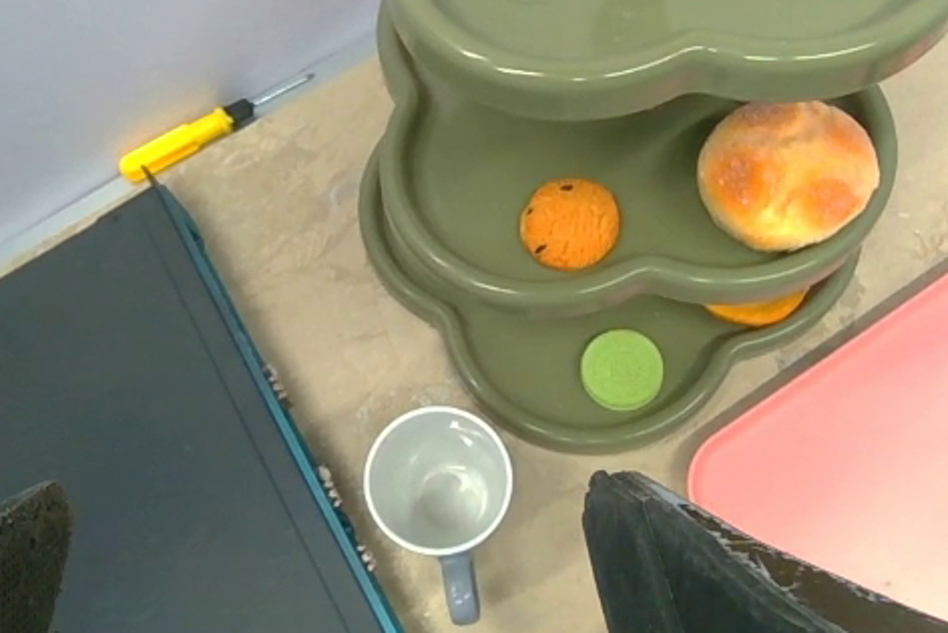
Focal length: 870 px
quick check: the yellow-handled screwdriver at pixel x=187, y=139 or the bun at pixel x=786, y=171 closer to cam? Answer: the bun
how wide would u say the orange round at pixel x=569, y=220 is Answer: 0.042 m
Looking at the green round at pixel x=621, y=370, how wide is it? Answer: 0.045 m
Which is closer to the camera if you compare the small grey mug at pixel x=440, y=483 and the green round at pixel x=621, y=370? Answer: the small grey mug
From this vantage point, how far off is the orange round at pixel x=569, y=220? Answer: 0.364 m
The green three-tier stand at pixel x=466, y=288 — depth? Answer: 0.361 m
